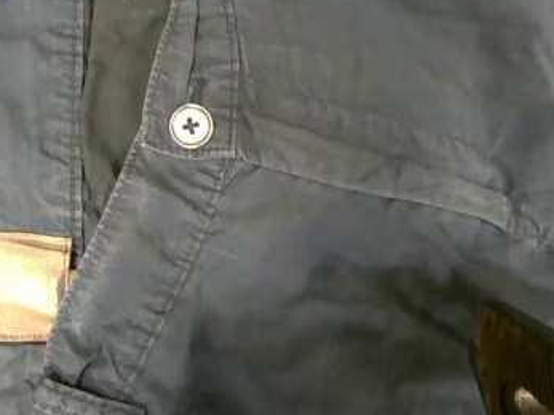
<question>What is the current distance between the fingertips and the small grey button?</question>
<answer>0.108 m</answer>
